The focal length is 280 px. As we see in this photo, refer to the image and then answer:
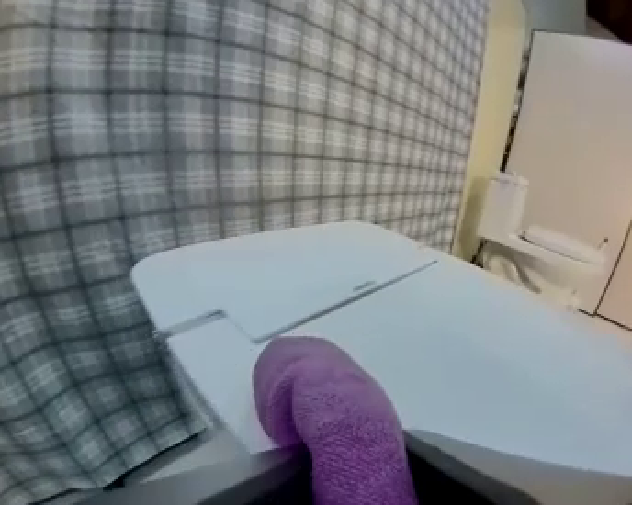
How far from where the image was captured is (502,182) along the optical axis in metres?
1.10

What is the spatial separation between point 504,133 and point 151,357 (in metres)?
1.95

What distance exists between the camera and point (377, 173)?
720mm

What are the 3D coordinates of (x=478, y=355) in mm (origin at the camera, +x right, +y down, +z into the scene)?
(129, 80, 186)

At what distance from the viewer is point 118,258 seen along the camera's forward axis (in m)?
0.36

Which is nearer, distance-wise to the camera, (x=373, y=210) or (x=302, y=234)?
(x=302, y=234)

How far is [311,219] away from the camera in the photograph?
0.60 metres

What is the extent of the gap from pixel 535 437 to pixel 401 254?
0.966 feet

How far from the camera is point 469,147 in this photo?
1.11 meters

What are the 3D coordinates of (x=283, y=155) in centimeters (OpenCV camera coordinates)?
(-6.0, -17.7, 50.6)

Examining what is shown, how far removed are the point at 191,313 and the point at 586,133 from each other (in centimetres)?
214.1

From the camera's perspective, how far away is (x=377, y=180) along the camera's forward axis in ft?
2.39

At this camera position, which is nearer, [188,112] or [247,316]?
[247,316]

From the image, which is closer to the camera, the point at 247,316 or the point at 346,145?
the point at 247,316

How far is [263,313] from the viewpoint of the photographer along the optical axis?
0.712ft

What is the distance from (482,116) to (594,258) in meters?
0.85

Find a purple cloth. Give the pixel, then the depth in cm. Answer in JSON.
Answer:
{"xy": [338, 450], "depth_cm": 7.4}

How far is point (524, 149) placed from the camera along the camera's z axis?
1.49m
